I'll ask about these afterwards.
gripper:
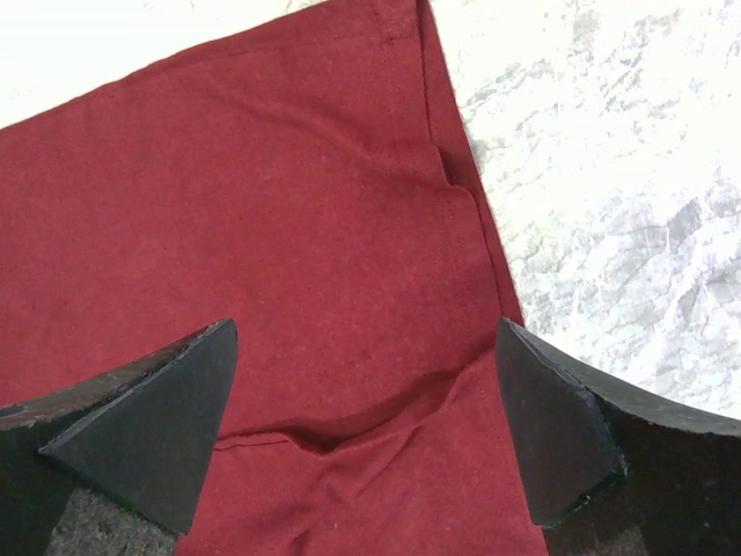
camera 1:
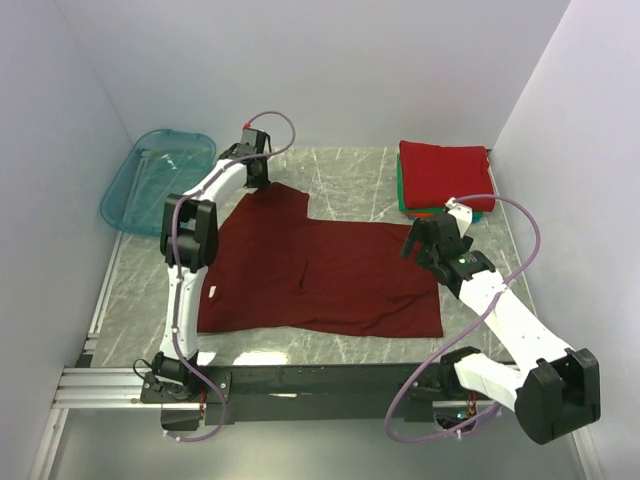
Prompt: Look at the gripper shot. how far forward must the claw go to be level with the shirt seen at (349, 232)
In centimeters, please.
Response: ~10.2 centimetres

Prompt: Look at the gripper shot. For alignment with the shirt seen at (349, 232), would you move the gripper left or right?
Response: left

